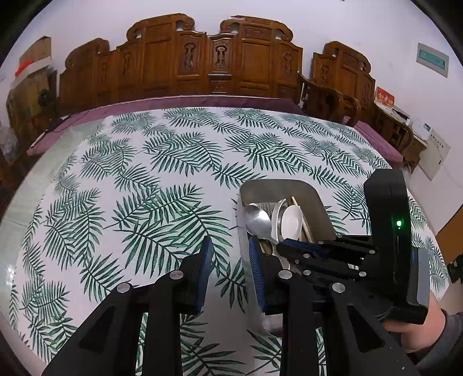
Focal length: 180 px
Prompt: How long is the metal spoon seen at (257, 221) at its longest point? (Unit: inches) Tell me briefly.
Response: The longest measurement of the metal spoon seen at (257, 221) is around 2.0 in.

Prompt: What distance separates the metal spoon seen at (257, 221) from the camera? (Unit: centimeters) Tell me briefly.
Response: Along the camera's viewing axis, the metal spoon seen at (257, 221) is 22.5 cm out.

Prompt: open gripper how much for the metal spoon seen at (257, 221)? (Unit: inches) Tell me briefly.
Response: The metal spoon seen at (257, 221) is roughly 1.3 in across.

